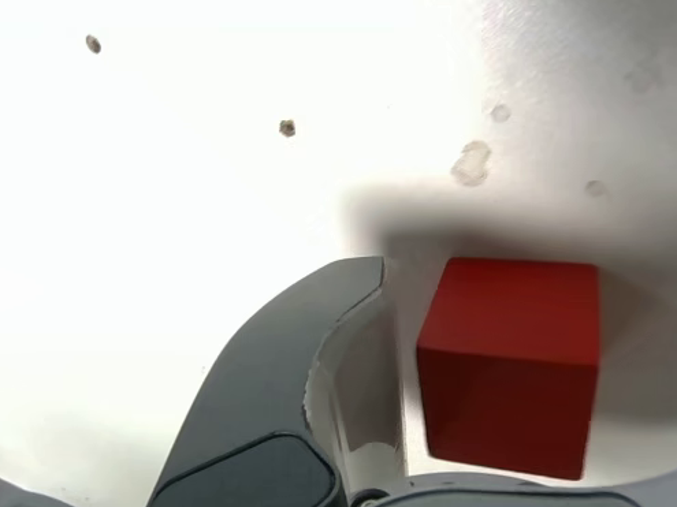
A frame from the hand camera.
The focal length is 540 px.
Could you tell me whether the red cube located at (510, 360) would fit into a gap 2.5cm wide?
No.
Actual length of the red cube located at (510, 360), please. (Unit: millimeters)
Approx. 53mm.
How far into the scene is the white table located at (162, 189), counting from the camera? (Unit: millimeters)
Approx. 167mm.
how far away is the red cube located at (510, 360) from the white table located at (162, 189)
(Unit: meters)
Approx. 0.122m.
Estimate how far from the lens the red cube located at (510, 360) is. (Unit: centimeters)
Approx. 11.1cm.
